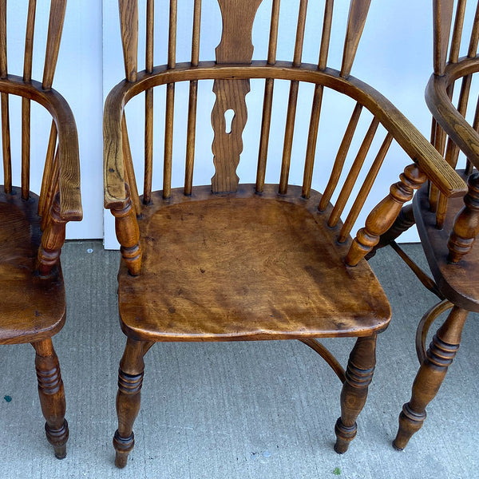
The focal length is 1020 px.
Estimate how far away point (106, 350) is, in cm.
240.4
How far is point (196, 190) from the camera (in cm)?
221.9
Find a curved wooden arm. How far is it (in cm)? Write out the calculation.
Pixel: (285, 73)
Opposite edges: (106, 105), (441, 156)
Size in the image = √((441 − 106)² + (156 − 105)²) = 339 px
Real size ≈ 64.5 cm
Depth = focal length × real size ÷ size in the image = 1020 × 64.5 ÷ 339 = 194.1 cm
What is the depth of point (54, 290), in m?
1.918
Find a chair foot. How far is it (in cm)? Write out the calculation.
Pixel: (431, 376)
Opposite edges: (397, 448), (461, 309)
Size in the image = √((461 − 397)² + (448 − 309)²) = 153 px
Real size ≈ 31.4 cm
Depth = focal length × real size ÷ size in the image = 1020 × 31.4 ÷ 153 = 209.3 cm
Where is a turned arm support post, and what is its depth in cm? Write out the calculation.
Pixel: (385, 214)
Opposite edges: (347, 263), (418, 168)
Size in the image = √((418 − 347)² + (263 − 168)²) = 119 px
Real size ≈ 22.1 cm
Depth = focal length × real size ÷ size in the image = 1020 × 22.1 ÷ 119 = 189.4 cm
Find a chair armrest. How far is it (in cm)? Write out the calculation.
Pixel: (112, 152)
Opposite edges: (112, 90), (114, 207)
Size in the image = √((114 − 112)² + (207 − 90)²) = 117 px
Real size ≈ 20.7 cm
Depth = focal length × real size ÷ size in the image = 1020 × 20.7 ÷ 117 = 180.5 cm
